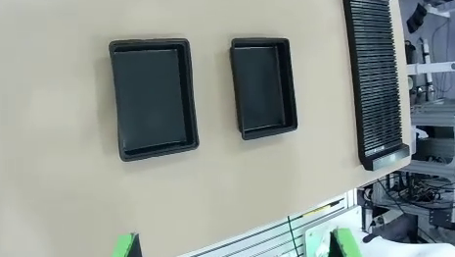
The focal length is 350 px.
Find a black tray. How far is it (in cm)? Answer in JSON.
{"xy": [158, 126], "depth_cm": 59.4}
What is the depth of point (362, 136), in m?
0.852
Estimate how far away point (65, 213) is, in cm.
51.6
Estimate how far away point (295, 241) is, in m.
0.946
